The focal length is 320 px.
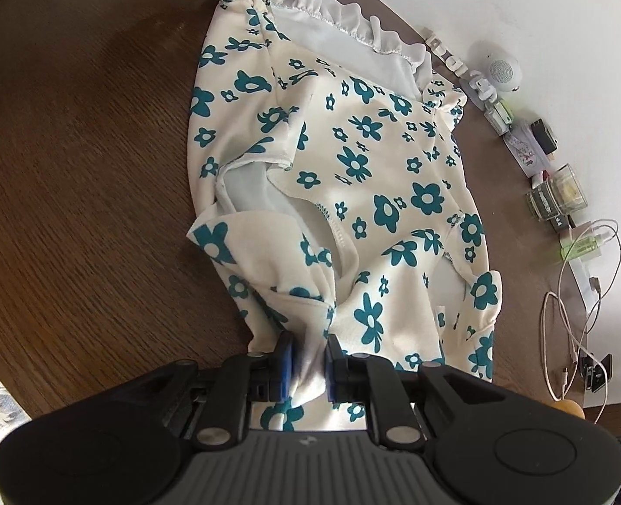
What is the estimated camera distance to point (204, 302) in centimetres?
16.2

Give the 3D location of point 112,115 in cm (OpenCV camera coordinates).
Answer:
(-12.6, -8.8, 16.6)

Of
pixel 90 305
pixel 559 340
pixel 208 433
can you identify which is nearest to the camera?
pixel 208 433

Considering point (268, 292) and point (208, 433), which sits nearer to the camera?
point (208, 433)

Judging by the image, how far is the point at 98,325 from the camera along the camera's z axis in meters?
0.129

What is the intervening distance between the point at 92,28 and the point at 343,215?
26.1cm

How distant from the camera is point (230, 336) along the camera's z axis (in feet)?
0.533

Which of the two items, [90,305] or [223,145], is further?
[223,145]

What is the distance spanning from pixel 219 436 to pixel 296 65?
0.875ft

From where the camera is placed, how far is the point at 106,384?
0.397 ft

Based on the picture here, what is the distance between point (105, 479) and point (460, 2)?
0.788 meters

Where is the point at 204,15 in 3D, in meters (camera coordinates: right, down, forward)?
(-0.103, -0.232, 0.242)

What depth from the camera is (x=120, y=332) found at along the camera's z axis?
0.440 feet

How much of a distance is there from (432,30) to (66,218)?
73.4cm

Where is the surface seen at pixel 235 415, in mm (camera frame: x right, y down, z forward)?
(-16, 34, 60)

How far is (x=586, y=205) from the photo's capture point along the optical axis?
46.7 centimetres

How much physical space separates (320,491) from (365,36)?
0.446 meters

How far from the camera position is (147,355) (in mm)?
137

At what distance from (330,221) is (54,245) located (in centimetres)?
15.5

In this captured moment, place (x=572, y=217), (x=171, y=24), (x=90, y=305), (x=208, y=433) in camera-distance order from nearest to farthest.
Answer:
(x=208, y=433)
(x=90, y=305)
(x=171, y=24)
(x=572, y=217)

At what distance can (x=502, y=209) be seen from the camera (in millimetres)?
412

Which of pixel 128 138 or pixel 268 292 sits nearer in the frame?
pixel 268 292

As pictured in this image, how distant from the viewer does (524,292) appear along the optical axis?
14.55 inches
